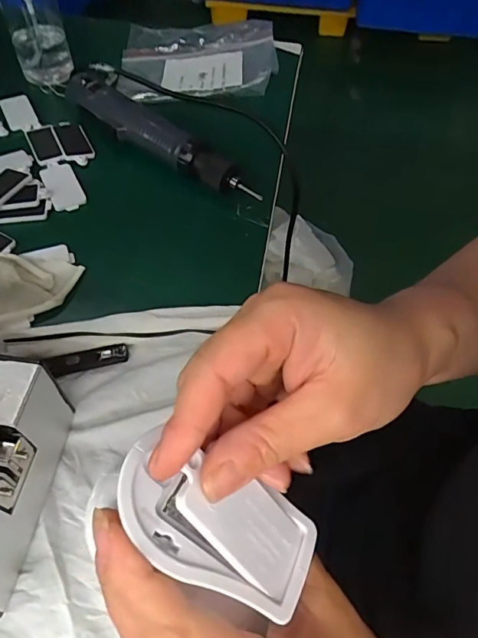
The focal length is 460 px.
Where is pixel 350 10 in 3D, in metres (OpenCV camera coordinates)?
(0.482, -1.332, 1.971)

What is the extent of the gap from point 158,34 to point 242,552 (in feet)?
2.169

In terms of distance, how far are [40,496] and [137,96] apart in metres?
0.466

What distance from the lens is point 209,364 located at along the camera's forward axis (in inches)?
6.70

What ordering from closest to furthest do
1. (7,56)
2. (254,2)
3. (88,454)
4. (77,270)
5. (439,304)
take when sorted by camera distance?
(439,304) → (88,454) → (77,270) → (7,56) → (254,2)

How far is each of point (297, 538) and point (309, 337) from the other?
0.092 meters

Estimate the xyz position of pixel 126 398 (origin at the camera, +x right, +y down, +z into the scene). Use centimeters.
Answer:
(-8.4, 5.9, 34.0)

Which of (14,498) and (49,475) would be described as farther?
(49,475)

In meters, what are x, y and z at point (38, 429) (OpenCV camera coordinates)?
(-0.139, 0.077, 0.316)

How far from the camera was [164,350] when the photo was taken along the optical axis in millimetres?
361

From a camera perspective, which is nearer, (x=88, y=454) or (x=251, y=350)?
(x=251, y=350)

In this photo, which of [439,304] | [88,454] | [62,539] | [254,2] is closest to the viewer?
[439,304]

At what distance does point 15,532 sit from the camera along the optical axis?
0.282m

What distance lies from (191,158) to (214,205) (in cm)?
5.1

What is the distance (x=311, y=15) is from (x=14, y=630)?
244.0 centimetres

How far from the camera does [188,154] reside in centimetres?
45.3

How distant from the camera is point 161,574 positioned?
16.9cm

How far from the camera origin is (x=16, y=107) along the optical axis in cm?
52.6

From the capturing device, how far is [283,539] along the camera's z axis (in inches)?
7.72

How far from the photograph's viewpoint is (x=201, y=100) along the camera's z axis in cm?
53.2

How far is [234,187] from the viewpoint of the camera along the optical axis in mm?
445

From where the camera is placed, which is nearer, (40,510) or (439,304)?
(439,304)

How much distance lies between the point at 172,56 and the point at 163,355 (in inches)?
17.34
